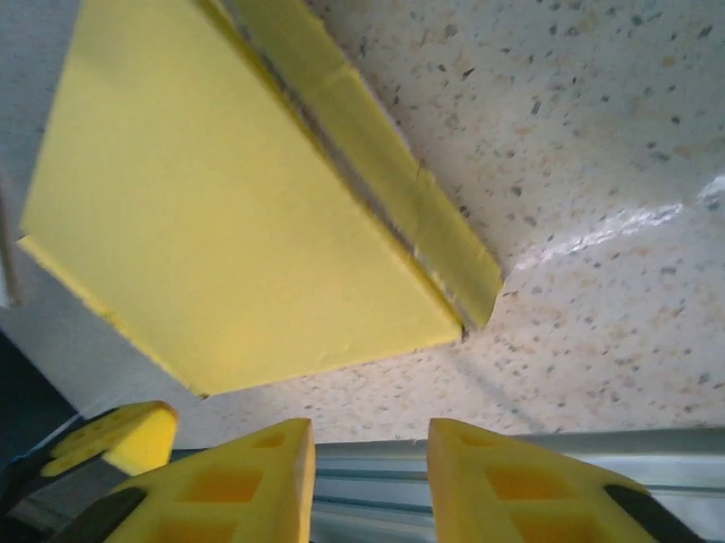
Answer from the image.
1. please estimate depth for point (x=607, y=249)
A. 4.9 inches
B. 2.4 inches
A
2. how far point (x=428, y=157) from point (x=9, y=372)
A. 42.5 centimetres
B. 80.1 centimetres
B
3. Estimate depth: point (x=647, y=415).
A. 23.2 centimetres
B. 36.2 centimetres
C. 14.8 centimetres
C
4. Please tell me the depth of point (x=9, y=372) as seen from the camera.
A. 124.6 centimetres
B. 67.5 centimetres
B
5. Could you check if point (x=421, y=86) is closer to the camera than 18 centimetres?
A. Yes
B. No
A
